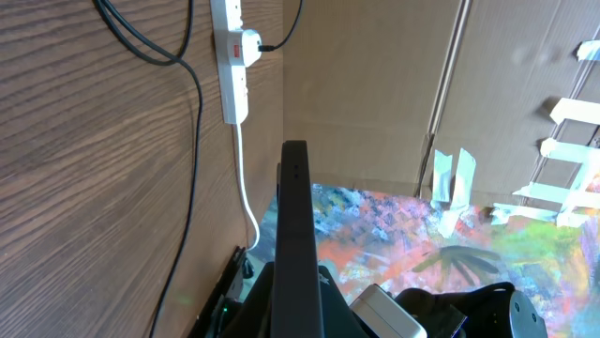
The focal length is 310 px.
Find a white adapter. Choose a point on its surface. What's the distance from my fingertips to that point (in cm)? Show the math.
Where the fingertips would meet: pixel (298, 277), depth ≈ 9.5 cm
White adapter: pixel (238, 42), depth ≈ 43.6 cm
Ahead = object depth − fingertip depth = 43.6 − 9.5 = 34.1 cm
Right of the fingertips ≈ -8.9 cm
Down from the fingertips ≈ -21.5 cm
Distance = √(ahead² + right² + down²) = √(34.1² + (-8.9)² + (-21.5)²) = 41.3 cm
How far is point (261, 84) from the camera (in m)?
0.687
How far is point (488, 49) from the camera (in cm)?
72.8
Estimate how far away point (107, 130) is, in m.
0.279
